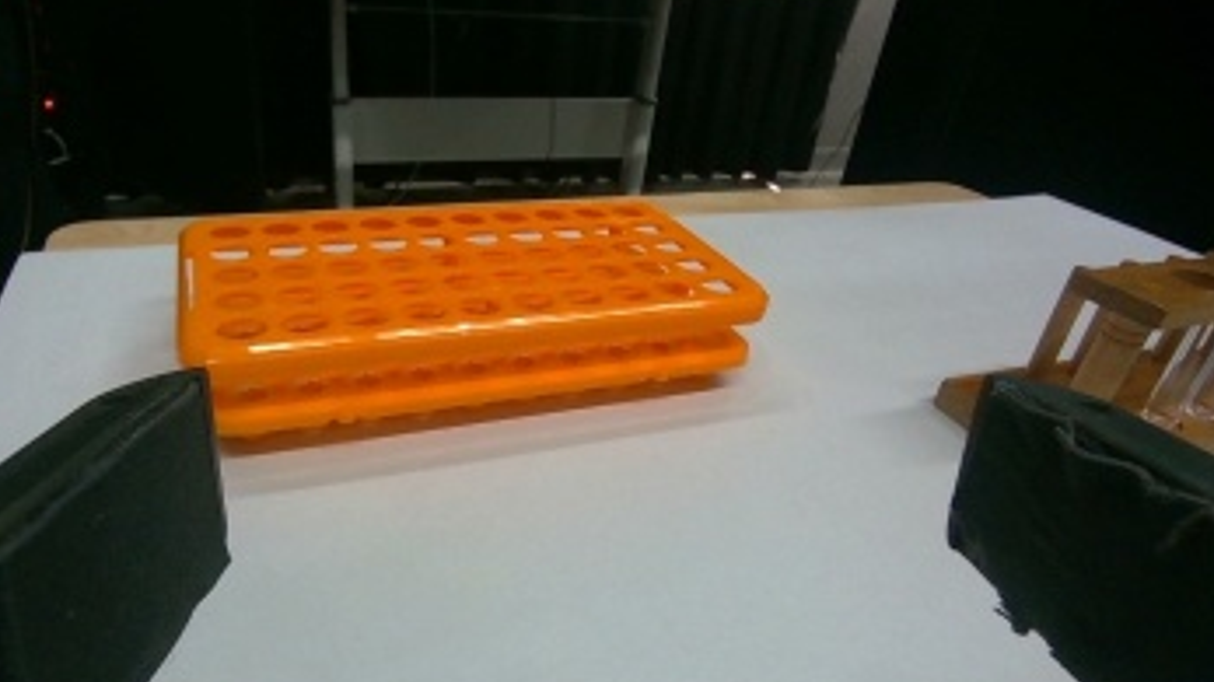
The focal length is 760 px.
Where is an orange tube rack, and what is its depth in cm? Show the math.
Pixel: (463, 309)
Edge pixels: (180, 340), (735, 266)
Size in the image = √((735 − 180)² + (340 − 266)²) = 560 px
Real size ≈ 24.3 cm
Distance = focal length × real size ÷ size in the image = 760 × 24.3 ÷ 560 = 33.0 cm
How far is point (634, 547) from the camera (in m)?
0.264
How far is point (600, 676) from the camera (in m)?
0.218
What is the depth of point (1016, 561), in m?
0.078
